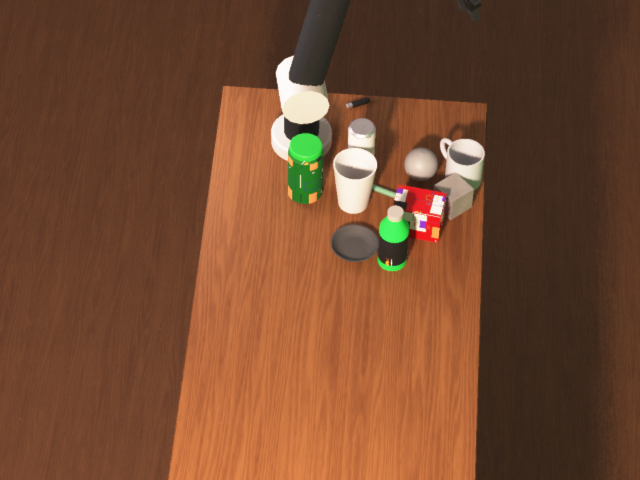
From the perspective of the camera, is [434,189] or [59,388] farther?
[59,388]

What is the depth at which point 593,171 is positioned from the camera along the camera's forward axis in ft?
17.33

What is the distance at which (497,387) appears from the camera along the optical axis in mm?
4856

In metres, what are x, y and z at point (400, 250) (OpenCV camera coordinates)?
(0.153, 0.020, 4.092)

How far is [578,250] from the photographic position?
5119 mm

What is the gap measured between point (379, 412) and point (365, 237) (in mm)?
412

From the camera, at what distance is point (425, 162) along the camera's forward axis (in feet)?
13.90

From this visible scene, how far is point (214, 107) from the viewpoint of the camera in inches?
212.35

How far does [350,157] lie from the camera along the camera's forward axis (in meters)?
4.20

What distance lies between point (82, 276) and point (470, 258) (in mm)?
1221

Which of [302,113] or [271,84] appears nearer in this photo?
[302,113]

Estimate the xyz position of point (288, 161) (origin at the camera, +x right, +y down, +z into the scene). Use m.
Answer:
(-0.061, -0.153, 4.174)

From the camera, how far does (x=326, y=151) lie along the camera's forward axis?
14.161 feet

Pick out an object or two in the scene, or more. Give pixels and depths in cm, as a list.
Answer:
- bowl (354, 243): 417.2 cm
- ball (420, 164): 423.6 cm

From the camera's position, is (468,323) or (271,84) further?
(271,84)

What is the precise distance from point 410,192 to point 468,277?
0.20m

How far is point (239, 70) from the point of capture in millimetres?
5479

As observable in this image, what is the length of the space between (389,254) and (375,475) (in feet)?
1.56
